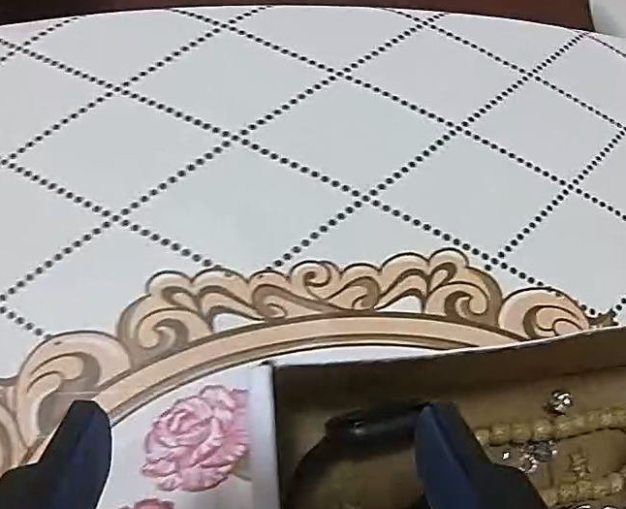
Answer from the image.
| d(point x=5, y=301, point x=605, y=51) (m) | 0.347 |
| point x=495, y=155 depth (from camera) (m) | 0.273 |
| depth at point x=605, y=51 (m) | 0.313 |
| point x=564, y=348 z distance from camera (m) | 0.179 |
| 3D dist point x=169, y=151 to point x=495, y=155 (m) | 0.152 |
